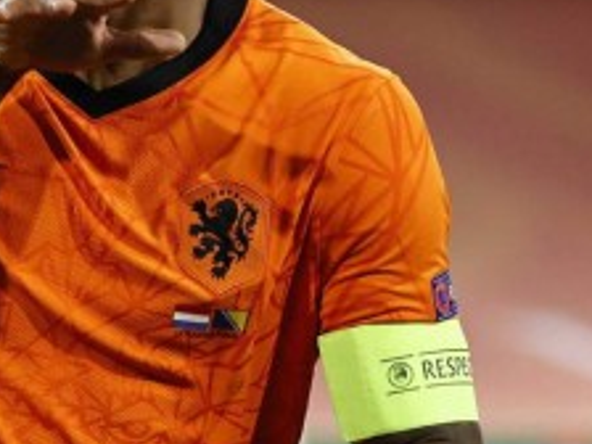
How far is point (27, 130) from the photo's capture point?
624 centimetres

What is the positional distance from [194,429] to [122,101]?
39 centimetres

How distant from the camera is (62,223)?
6.19 meters

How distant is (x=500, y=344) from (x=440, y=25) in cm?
189

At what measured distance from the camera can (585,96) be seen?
26.7 meters

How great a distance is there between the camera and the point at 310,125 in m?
6.34

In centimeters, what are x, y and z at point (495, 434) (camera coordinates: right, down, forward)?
(78, 83, 2157)

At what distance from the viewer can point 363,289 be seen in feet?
20.6

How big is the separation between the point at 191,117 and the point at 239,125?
0.19 feet

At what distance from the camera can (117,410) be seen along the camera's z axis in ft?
20.1

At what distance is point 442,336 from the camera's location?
628 cm

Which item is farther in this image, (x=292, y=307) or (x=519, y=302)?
(x=519, y=302)

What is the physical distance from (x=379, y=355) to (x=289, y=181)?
25cm

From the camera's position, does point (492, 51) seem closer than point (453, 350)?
No

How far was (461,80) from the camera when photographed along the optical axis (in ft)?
86.9

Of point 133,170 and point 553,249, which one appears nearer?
point 133,170

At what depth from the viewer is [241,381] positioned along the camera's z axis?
626cm

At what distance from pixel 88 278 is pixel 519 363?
19232 millimetres

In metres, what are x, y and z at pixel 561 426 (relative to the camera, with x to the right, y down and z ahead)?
(1.08, 0.84, 22.47)

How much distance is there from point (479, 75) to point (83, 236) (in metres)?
20.4

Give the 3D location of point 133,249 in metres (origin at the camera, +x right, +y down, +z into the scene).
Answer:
(-0.18, 0.03, 6.21)
